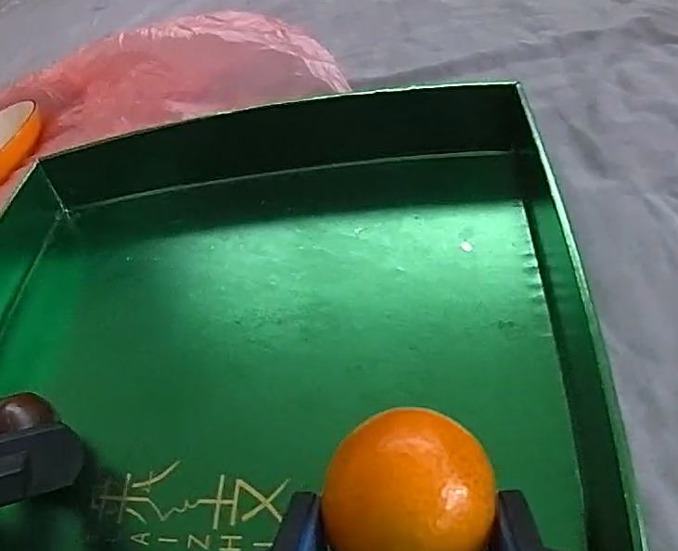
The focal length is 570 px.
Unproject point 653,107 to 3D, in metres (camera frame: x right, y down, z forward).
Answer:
(0.141, -0.083, 0.228)

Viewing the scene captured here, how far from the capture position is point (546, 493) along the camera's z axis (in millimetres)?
126

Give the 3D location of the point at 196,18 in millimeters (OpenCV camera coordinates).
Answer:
(-92, -162, 325)

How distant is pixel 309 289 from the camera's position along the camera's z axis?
193mm

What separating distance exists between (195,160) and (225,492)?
151 mm

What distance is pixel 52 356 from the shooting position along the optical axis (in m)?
0.197

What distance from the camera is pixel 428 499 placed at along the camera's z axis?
9.8 centimetres

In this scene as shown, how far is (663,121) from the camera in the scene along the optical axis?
0.219m

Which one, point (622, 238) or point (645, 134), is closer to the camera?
point (622, 238)

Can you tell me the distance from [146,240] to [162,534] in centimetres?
13.0

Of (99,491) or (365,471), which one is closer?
(365,471)

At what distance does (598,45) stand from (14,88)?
44.2 cm

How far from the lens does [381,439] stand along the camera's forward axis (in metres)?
0.108

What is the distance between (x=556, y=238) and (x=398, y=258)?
57 mm

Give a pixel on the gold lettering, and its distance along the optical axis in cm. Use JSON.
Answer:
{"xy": [214, 502], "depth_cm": 14.4}

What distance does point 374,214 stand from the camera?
21.4 cm

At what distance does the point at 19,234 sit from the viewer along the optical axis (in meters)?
0.230

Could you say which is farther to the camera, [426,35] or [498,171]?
[426,35]
